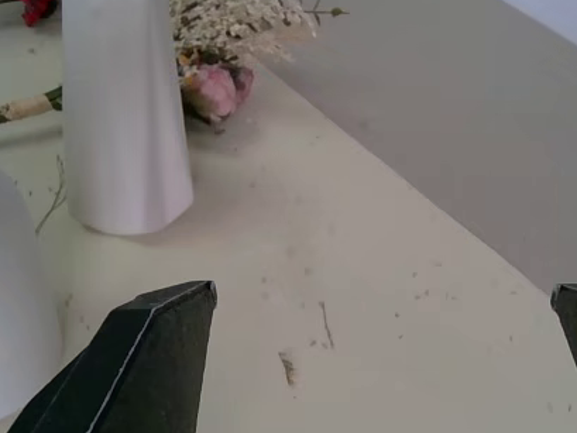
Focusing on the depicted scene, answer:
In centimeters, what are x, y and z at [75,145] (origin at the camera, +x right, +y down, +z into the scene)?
(-11.5, -3.8, 31.5)

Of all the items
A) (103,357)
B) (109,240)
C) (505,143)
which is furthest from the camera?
(505,143)

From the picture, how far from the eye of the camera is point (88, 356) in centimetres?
7.0

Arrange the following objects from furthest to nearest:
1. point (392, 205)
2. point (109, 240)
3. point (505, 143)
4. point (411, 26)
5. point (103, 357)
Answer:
point (411, 26), point (505, 143), point (392, 205), point (109, 240), point (103, 357)

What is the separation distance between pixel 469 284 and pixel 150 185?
0.220 meters

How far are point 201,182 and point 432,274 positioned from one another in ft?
0.565

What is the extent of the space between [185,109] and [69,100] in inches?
4.40

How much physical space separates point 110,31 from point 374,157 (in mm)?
245

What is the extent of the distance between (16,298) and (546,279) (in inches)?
13.44

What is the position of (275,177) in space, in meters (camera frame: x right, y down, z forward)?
(-0.009, -0.029, 0.416)

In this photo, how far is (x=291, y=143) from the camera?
0.447 metres

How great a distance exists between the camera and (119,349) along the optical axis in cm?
7.1

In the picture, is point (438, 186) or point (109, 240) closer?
point (109, 240)

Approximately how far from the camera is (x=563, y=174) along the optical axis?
1.625 ft

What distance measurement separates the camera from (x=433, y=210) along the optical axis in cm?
42.5

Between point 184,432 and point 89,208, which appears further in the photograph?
point 89,208

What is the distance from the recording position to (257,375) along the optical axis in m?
0.300

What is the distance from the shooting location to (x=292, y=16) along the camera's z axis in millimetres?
388

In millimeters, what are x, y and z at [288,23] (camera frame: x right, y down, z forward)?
(1, -133, 392)

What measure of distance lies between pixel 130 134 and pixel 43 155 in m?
0.114

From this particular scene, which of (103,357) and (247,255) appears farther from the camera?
(247,255)

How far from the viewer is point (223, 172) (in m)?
0.406

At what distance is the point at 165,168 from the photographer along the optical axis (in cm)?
32.6
